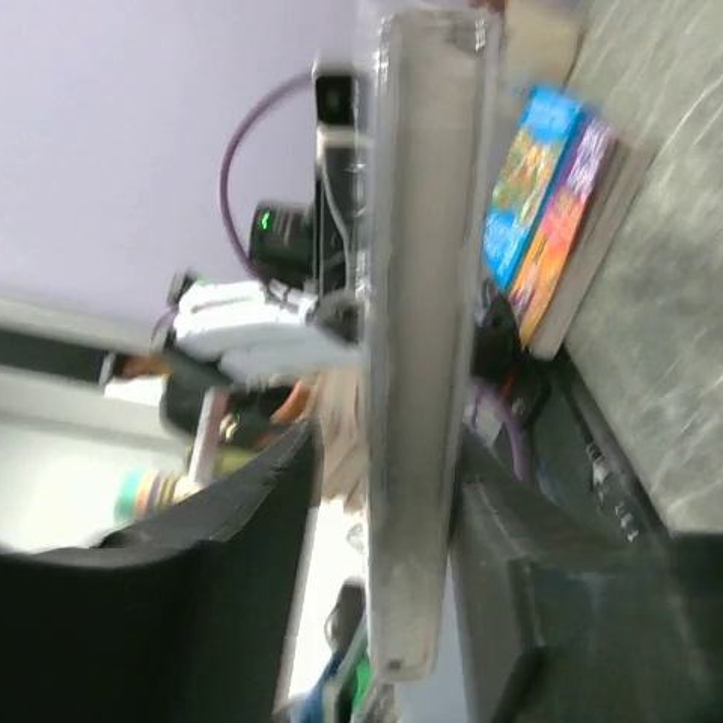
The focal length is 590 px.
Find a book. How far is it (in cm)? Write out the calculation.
Location: (552, 113)
Endpoints: (489, 268), (562, 93)
Span in the image = √((562 − 489)² + (268 − 93)²) = 190 px
Real span ≈ 20.0 cm
Depth = focal length × real span / span in the image = 590 × 20.0 / 190 = 62.1 cm
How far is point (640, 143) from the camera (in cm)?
45.7
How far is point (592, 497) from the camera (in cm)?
43.4
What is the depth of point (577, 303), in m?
0.520
